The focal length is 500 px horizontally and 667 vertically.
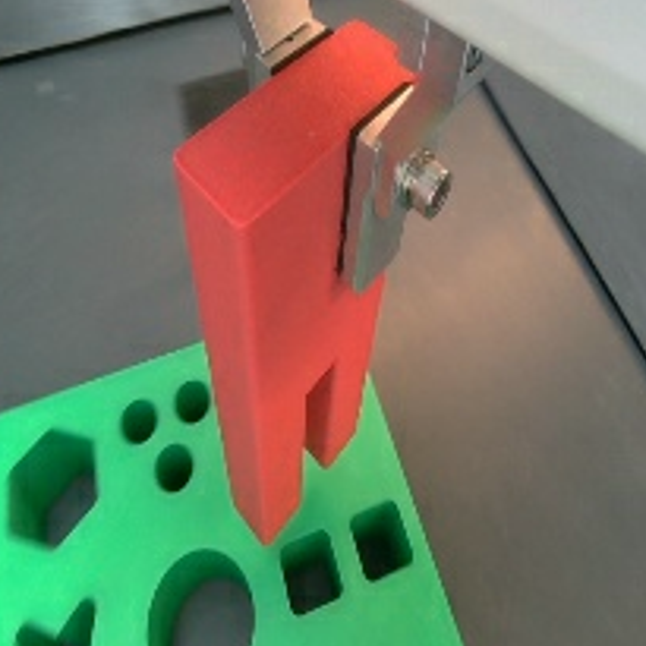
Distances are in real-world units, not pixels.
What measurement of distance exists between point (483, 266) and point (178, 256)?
244 millimetres

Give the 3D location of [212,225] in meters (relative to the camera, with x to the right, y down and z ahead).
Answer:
(-0.025, -0.017, 0.111)

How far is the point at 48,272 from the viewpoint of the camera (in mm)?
380

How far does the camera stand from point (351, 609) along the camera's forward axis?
0.241 m

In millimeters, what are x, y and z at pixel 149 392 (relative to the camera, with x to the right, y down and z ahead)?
(-102, 31, 286)

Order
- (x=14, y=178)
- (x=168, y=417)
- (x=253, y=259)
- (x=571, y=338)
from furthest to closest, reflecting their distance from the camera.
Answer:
1. (x=14, y=178)
2. (x=571, y=338)
3. (x=168, y=417)
4. (x=253, y=259)

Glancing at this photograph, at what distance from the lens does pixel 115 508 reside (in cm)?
25.6

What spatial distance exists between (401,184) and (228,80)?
0.362 metres

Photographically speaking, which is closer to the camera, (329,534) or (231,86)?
(329,534)

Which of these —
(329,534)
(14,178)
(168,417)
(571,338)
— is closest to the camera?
(329,534)

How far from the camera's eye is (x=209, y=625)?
0.913 ft

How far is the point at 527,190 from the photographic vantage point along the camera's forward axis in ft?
1.425

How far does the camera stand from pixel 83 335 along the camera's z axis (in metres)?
0.357

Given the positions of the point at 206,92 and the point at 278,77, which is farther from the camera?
the point at 206,92

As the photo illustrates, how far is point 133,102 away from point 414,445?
1.170 feet

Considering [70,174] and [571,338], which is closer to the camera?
[571,338]

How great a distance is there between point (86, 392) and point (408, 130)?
0.242 m

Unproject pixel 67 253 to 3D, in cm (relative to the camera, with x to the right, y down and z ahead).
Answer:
(-20.7, -4.2, 38.8)

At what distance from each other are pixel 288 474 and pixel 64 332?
24.6 centimetres

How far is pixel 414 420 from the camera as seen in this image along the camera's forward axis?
1.115ft

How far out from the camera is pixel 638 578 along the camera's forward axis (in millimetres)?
302

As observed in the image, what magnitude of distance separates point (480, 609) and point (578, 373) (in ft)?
0.493

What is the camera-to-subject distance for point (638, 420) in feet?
1.136
